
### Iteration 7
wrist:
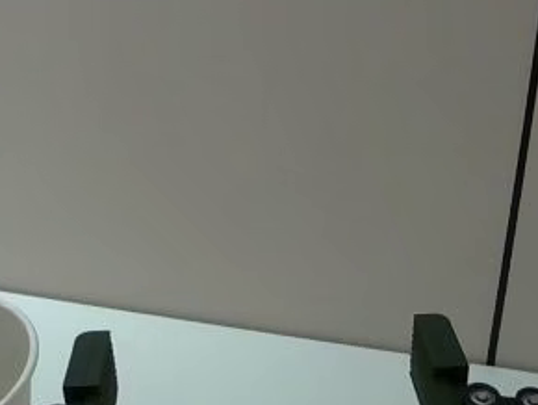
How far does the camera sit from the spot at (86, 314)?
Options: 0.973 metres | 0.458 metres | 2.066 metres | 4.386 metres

0.458 metres


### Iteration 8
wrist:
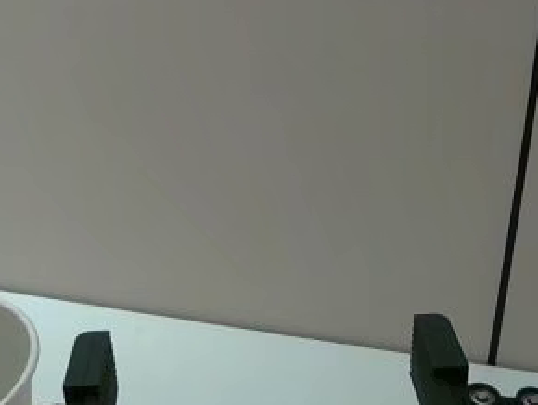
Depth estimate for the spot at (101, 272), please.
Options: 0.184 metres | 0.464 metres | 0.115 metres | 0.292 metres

0.464 metres


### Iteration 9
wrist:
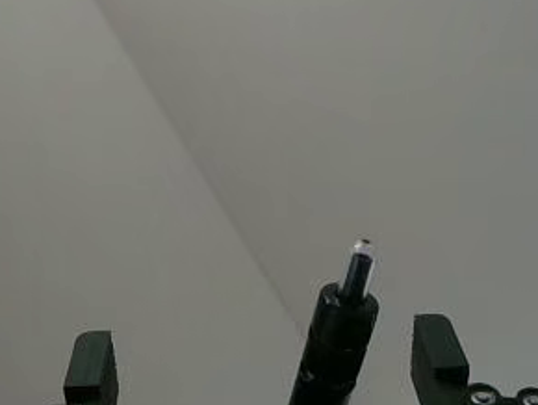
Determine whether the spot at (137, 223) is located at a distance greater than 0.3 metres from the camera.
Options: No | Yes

Yes

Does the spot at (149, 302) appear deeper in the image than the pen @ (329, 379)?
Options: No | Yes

Yes

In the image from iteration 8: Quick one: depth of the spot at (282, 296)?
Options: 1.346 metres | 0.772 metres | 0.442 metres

0.442 metres

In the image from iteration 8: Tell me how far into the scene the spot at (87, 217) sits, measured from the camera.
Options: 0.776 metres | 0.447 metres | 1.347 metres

0.447 metres

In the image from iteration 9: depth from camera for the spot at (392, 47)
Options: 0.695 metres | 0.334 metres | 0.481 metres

0.481 metres

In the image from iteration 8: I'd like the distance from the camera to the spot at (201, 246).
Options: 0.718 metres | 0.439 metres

0.439 metres

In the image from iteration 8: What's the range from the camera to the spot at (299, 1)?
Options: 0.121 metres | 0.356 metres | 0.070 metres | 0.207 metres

0.356 metres

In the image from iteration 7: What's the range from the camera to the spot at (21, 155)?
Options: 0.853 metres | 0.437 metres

0.437 metres

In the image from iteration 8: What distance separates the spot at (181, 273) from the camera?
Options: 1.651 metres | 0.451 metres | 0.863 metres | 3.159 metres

0.451 metres

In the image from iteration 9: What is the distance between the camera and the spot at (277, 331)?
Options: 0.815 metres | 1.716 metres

0.815 metres

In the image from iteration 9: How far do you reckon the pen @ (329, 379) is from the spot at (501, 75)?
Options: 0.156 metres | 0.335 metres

0.335 metres

